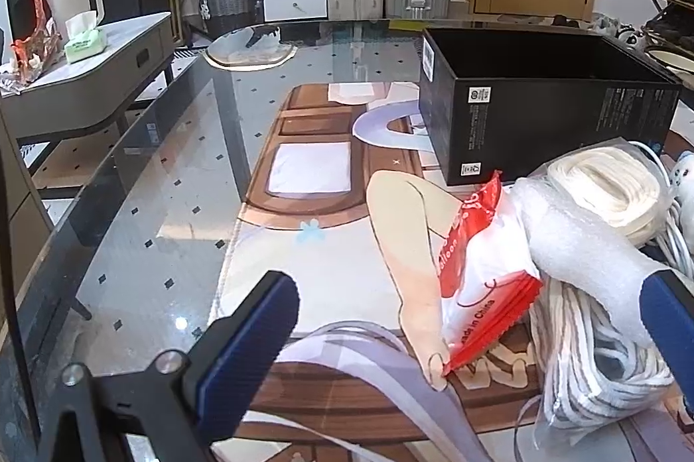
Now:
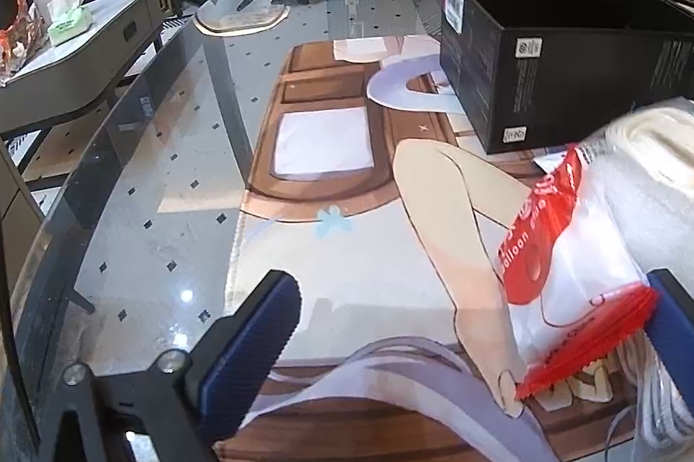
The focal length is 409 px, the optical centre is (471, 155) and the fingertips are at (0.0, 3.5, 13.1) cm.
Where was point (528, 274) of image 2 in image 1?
[455, 272]
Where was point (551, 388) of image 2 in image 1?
[471, 369]
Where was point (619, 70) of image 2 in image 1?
[565, 114]
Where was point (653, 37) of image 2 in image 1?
[594, 86]
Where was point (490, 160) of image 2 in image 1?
[449, 190]
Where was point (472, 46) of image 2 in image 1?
[438, 92]
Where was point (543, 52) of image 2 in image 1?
[492, 98]
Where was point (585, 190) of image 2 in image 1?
[504, 207]
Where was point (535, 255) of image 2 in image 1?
[459, 256]
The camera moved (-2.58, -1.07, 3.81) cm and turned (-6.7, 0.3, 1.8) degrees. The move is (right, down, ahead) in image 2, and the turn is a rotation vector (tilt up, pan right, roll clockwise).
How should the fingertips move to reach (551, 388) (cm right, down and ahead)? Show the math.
Match in image 1: (471, 369)
Lens distortion: too large to triangulate
Depth ≈ 12.6 cm
Right of the camera ≈ 2.8 cm
Down from the camera ≈ 8.2 cm
From the fingertips = (right, down, depth) − fingertips = (2.8, 8.2, 12.6) − (0.0, 3.5, 13.1) = (2.8, 4.7, -0.5) cm
Would the fingertips close on that exact spot? no
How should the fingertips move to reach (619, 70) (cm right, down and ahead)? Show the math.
Match in image 1: (565, 114)
Lens distortion: too large to triangulate
Depth ≈ 21.3 cm
Right of the camera ≈ 8.2 cm
Down from the camera ≈ -4.7 cm
From the fingertips = (right, down, depth) − fingertips = (8.2, -4.7, 21.3) − (0.0, 3.5, 13.1) = (8.2, -8.2, 8.2) cm
Would the fingertips close on that exact spot? no
